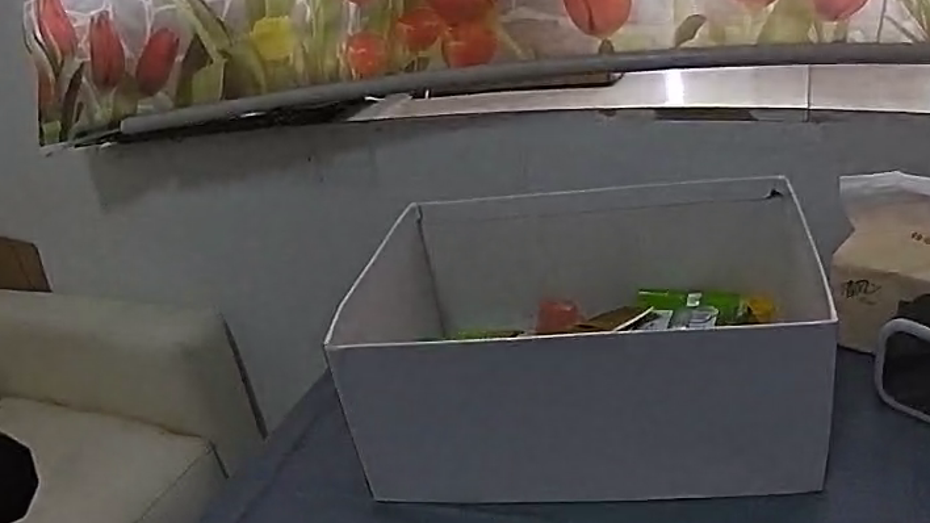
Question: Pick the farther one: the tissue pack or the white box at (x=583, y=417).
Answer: tissue pack

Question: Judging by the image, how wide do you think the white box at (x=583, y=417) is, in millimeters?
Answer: 279

